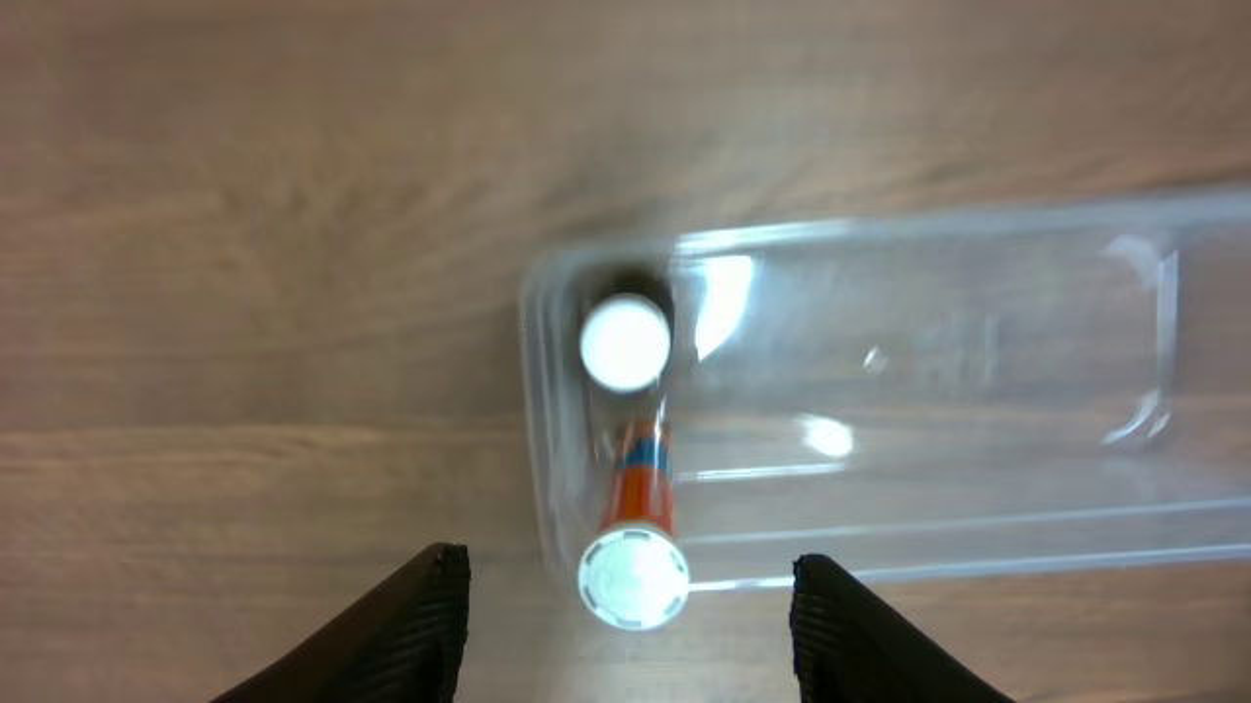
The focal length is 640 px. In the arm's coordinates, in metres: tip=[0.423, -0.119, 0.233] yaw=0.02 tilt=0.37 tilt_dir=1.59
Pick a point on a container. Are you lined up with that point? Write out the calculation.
Container: at (952, 416)
Going straight down, the gripper lands at: (627, 377)
Error right in the picture ≈ 0.170 m
Error up in the picture ≈ -0.019 m
Picture right, in the arm's axes = (cos(yaw), sin(yaw)) = (cos(0.02), sin(0.02)) = (1.000, 0.020)
Picture up, in the arm's axes = (-sin(yaw), cos(yaw)) = (-0.020, 1.000)
Move = error right · picture right + error up · picture up = 0.170 · (1.000, 0.020) + (-0.019) · (-0.020, 1.000) = (0.170, -0.016) m
Goal = tip + move = (0.423, -0.119) + (0.170, -0.016) = (0.593, -0.135) m
Distance to move = √(0.170² + (-0.016)²) = 0.171 m
Lined up (within 0.02 m)? 0.171 ≥ 0.02, so no
